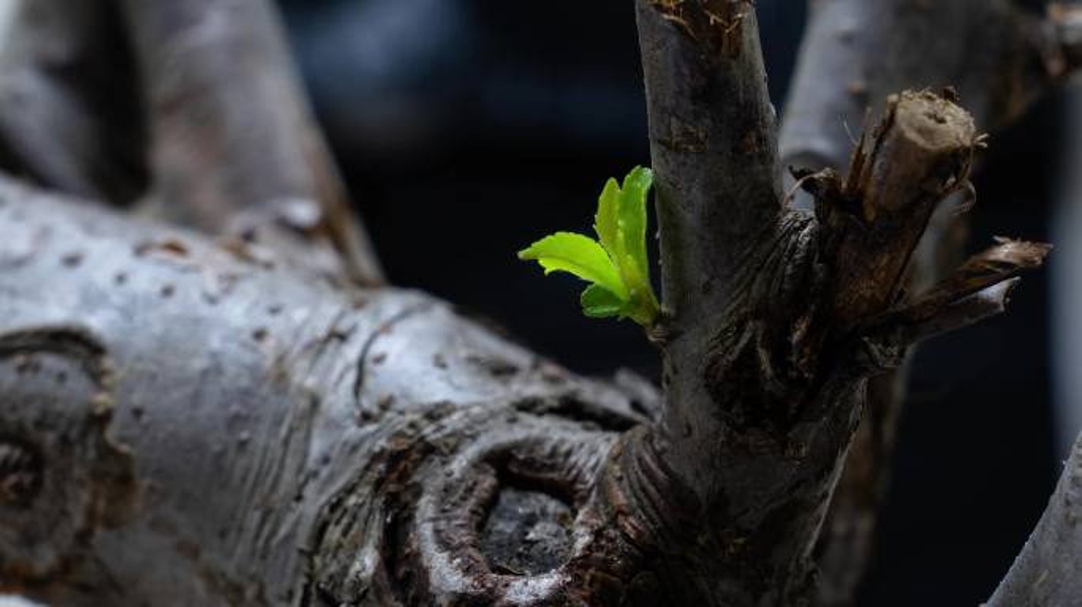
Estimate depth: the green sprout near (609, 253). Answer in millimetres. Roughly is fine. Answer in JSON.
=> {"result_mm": 191}
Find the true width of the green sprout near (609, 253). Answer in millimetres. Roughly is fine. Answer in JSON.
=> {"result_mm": 15}
